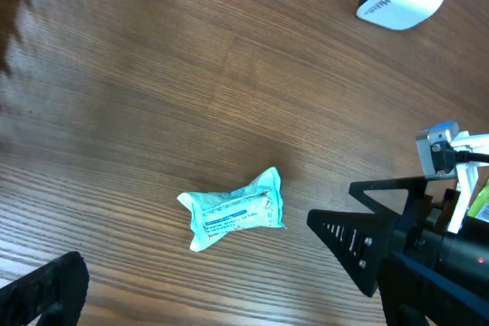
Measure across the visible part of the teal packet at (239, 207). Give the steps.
Physical size: about 10.9 cm
Opposite edges: (191, 221), (281, 196)
Size in pixels = sqrt((281 - 191)^2 + (221 - 196)^2) = 93 px
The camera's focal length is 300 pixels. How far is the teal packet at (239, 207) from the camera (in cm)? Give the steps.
Depth = focal length * physical size / size in pixels = 300 * 10.9 / 93 = 35.2 cm
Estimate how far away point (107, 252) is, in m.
0.346
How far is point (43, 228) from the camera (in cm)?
32.5
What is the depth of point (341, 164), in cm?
41.5
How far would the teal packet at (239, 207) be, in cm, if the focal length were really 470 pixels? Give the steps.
Depth = focal length * physical size / size in pixels = 470 * 10.9 / 93 = 55.1 cm
